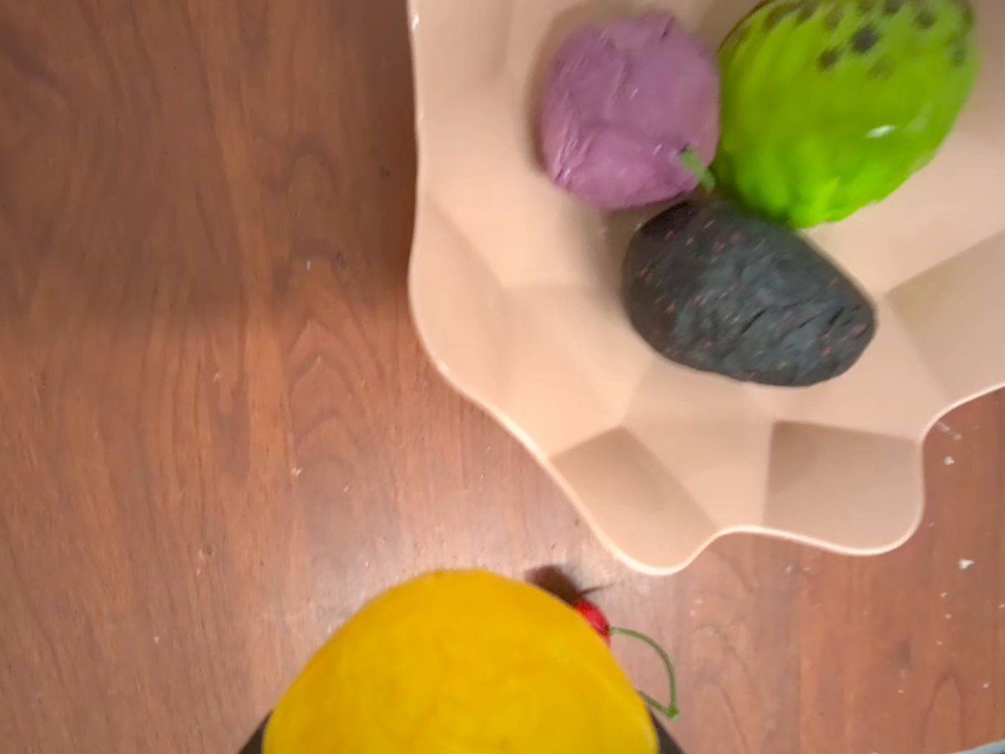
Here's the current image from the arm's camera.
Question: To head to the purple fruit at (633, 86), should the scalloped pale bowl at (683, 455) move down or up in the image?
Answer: up

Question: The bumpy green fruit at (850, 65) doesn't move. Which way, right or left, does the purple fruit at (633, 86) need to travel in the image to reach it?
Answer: right

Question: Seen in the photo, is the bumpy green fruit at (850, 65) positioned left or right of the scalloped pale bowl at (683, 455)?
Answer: right

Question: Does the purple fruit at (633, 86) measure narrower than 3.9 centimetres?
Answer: no

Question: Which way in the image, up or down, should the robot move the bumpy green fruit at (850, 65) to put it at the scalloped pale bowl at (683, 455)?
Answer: down

